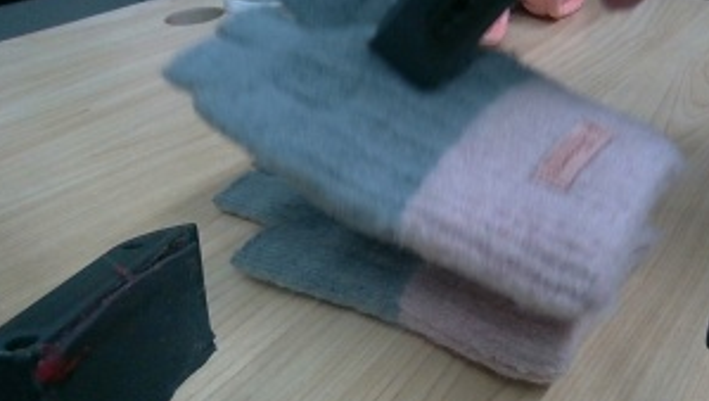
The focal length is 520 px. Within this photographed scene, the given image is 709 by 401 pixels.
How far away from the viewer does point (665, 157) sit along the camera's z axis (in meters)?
0.13

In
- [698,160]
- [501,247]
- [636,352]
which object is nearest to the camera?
[501,247]

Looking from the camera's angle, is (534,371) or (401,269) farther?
(401,269)

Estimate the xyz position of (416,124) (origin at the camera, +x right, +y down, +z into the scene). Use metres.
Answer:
(0.017, -0.021, 0.143)

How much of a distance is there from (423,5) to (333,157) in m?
0.05

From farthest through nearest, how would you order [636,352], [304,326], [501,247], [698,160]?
[698,160] > [304,326] > [636,352] > [501,247]

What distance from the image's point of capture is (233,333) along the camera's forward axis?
6.62 inches

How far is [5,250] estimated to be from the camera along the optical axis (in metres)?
0.22

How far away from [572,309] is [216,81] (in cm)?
12.5

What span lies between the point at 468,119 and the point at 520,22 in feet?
0.92

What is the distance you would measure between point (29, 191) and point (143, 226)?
72 millimetres

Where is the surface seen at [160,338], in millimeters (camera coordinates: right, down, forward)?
(-27, 19, 74)

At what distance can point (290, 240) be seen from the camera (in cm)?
19.4

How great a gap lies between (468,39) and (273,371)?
0.11 meters

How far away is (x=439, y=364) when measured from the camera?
14.8cm

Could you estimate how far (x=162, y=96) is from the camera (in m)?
0.33

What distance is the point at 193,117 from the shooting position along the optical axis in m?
0.30

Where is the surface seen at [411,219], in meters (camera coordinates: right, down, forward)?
(0.015, 0.005, 0.129)

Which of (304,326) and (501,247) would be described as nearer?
(501,247)

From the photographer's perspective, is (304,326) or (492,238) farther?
(304,326)

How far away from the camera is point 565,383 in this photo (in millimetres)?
138

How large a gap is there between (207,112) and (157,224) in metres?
0.08

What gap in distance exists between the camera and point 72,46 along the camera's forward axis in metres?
0.42
